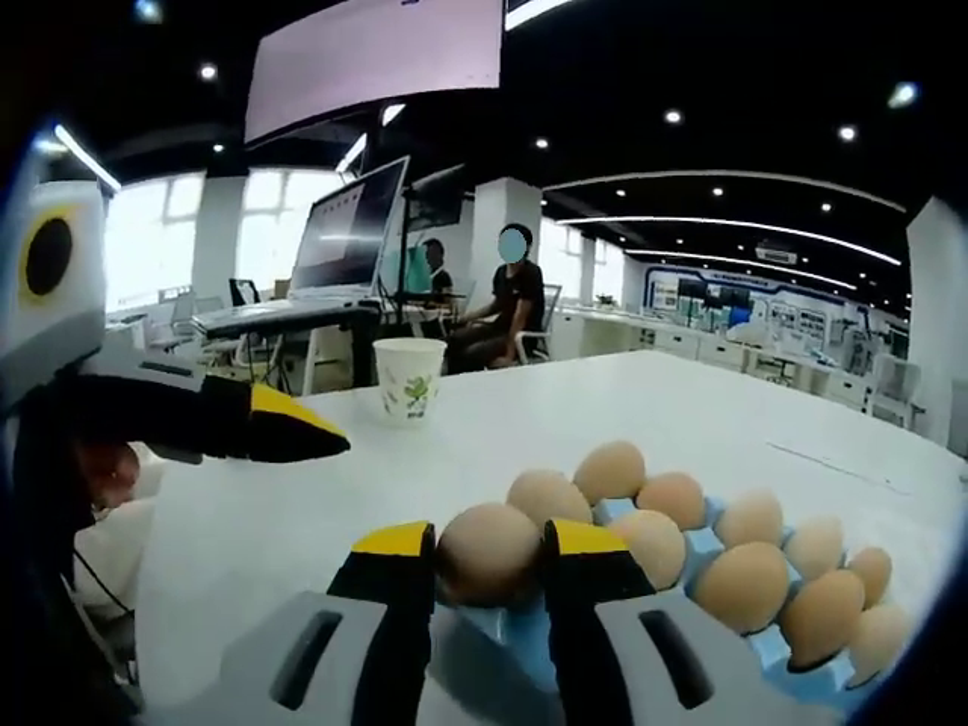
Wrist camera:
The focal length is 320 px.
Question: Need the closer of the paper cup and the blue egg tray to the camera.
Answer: blue egg tray

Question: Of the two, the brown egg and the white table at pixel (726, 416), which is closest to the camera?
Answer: brown egg

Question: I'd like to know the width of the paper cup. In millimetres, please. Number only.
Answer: 59

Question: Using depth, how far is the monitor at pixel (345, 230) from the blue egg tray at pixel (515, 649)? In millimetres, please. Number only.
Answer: 601

